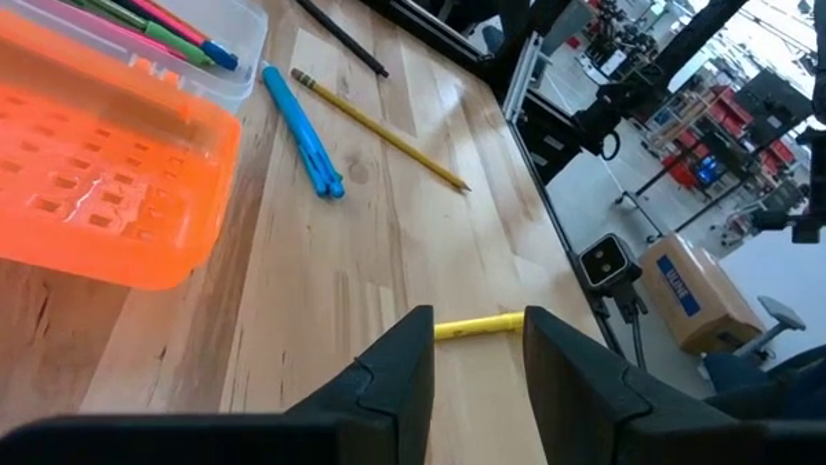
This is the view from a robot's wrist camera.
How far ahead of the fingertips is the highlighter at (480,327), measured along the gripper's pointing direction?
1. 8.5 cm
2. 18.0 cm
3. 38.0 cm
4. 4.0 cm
2. 18.0 cm
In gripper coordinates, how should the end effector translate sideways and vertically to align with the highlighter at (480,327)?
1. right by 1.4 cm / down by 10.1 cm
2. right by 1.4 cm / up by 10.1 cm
1. right by 1.4 cm / down by 10.1 cm
